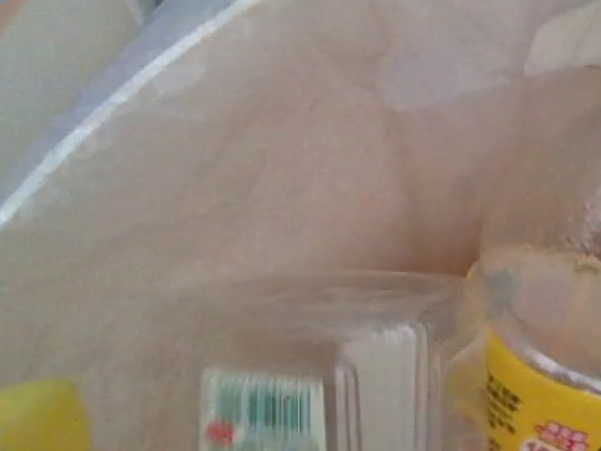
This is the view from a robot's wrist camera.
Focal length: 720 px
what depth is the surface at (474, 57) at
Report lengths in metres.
0.152 metres
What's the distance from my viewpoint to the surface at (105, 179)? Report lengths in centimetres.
12.2 centimetres
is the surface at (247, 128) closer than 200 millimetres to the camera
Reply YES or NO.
YES
